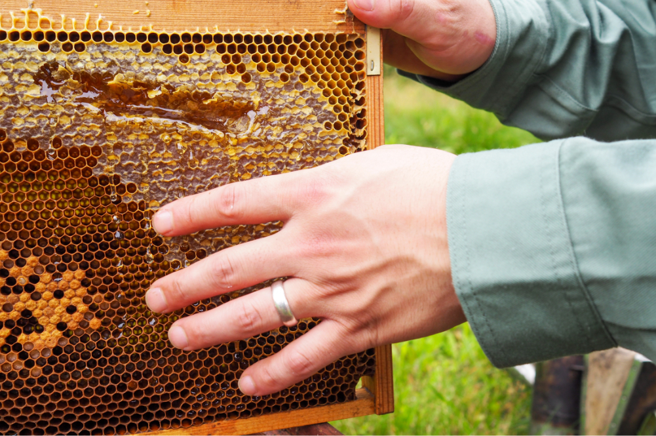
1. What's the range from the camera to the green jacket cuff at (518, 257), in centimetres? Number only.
25.6
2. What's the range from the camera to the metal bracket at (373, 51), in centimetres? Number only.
34.4
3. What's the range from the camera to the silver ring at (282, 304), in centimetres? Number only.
28.9
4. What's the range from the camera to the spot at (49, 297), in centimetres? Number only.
32.3
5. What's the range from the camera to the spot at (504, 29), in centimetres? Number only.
39.0
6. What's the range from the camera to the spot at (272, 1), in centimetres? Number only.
33.4
